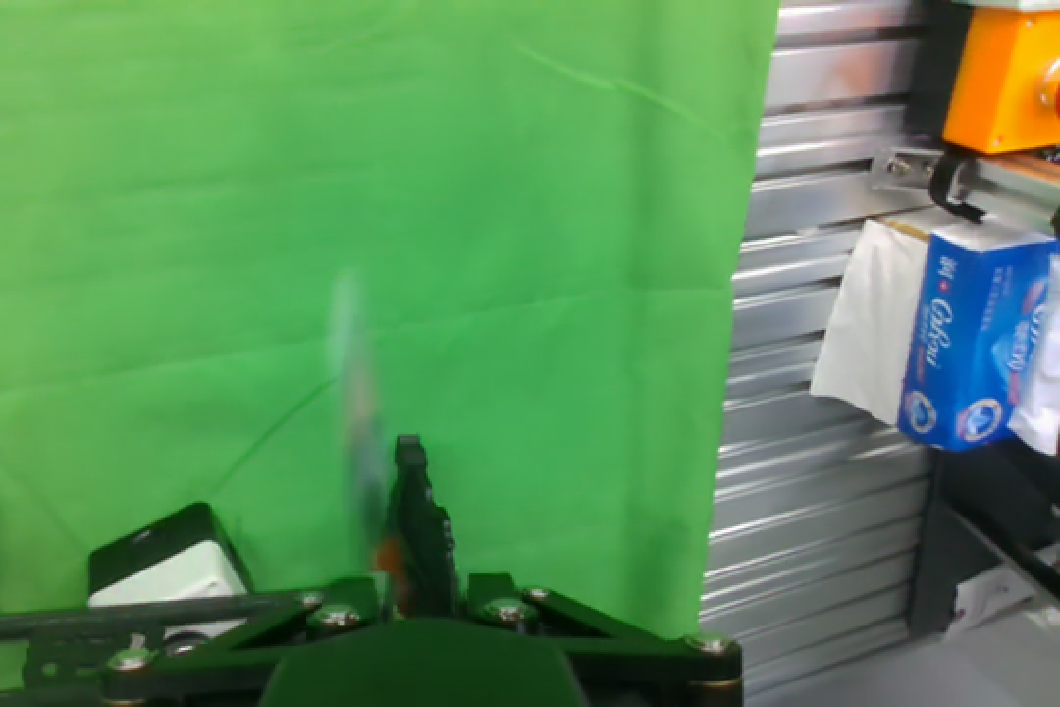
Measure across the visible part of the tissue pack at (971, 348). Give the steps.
Real size ≈ 14.1 cm
Endpoints: (952, 448), (997, 222)
Apparent size = sqrt((997 - 952)^2 + (448 - 222)^2) = 230 px
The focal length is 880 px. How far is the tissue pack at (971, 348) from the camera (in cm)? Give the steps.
Distance from the camera = focal length * real size / apparent size = 880 * 14.1 / 230 = 53.9 cm
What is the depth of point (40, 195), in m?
0.399
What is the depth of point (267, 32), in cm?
40.1
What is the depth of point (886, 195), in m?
0.572
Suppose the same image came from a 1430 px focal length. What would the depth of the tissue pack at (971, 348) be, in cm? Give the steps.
Distance from the camera = focal length * real size / apparent size = 1430 * 14.1 / 230 = 87.7 cm
